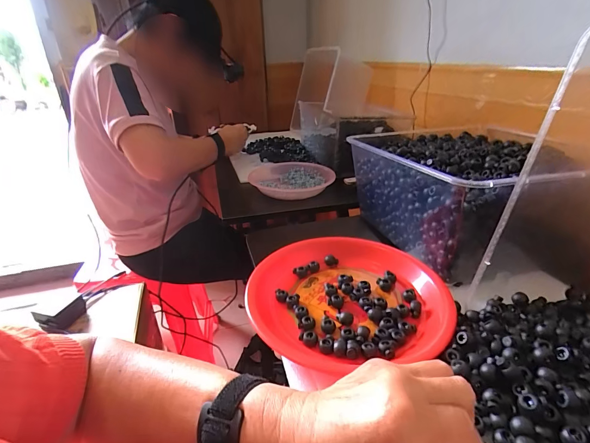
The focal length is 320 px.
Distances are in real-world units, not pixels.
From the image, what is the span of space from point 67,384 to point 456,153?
1.756 ft

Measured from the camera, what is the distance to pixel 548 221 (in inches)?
15.30

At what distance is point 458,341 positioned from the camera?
312 mm

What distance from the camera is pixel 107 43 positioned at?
710mm

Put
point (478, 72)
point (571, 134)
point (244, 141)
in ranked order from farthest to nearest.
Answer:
point (244, 141)
point (478, 72)
point (571, 134)

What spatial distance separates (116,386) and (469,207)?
386 millimetres

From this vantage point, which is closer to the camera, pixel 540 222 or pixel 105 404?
pixel 105 404

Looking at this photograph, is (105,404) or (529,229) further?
(529,229)

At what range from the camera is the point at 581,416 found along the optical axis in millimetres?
256

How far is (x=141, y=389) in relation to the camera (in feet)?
0.888

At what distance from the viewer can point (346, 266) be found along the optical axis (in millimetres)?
461

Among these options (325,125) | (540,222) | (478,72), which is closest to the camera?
(540,222)

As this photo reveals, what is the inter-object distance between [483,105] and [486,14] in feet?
0.812

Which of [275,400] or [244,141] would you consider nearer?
[275,400]

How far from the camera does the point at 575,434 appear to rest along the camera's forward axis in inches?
9.34

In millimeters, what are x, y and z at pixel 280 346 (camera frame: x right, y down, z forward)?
(-14, 120, 313)

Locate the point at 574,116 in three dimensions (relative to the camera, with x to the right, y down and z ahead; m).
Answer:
(0.416, -0.157, 0.486)

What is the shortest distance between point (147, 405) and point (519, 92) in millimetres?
752

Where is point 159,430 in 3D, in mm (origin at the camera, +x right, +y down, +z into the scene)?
(-107, 164, 256)

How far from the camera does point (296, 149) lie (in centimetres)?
96.5

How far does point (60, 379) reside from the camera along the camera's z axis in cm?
24.9

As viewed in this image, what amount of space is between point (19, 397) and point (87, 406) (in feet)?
0.226

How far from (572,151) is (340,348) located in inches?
18.39
